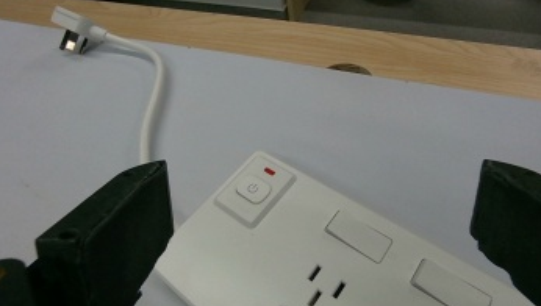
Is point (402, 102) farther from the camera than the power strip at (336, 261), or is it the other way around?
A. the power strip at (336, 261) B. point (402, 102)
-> B. point (402, 102)
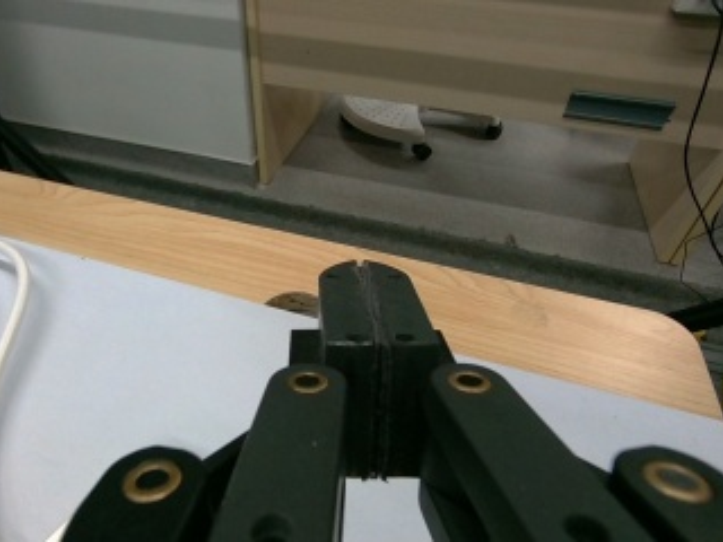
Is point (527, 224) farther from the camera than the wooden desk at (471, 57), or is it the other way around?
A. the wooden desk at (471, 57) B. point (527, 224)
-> B. point (527, 224)
